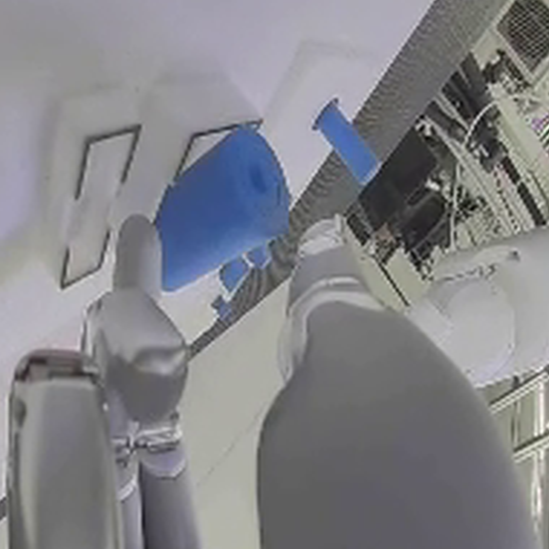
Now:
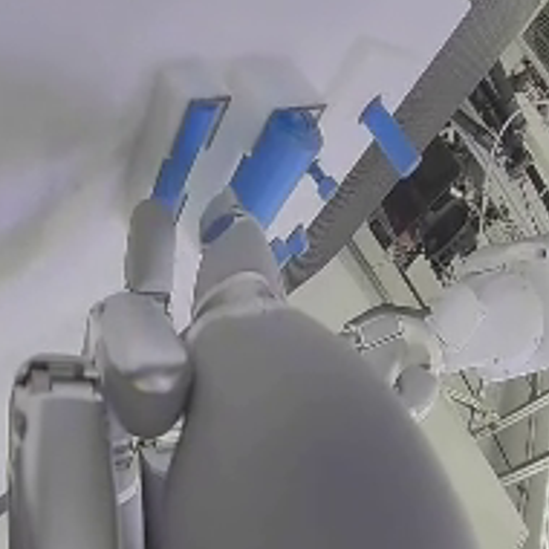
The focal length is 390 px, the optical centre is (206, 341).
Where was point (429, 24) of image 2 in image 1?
[387, 22]
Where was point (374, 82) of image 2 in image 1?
[327, 87]
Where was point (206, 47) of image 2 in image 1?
[113, 74]
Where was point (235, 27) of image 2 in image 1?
[145, 48]
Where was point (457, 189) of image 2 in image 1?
[434, 182]
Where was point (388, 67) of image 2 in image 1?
[343, 71]
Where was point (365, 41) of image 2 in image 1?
[312, 46]
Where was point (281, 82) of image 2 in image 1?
[207, 101]
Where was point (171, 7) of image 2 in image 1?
[61, 39]
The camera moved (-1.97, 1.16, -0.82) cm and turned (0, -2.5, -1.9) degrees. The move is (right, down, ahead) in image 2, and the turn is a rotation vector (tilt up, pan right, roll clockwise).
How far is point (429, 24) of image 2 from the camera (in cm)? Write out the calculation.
In image 1: (387, 22)
Lens distortion: too large to triangulate
Depth by eye ≈ 19.5 cm
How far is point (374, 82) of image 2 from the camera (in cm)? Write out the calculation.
In image 1: (327, 87)
Lens distortion: too large to triangulate
Depth by eye ≈ 20.3 cm
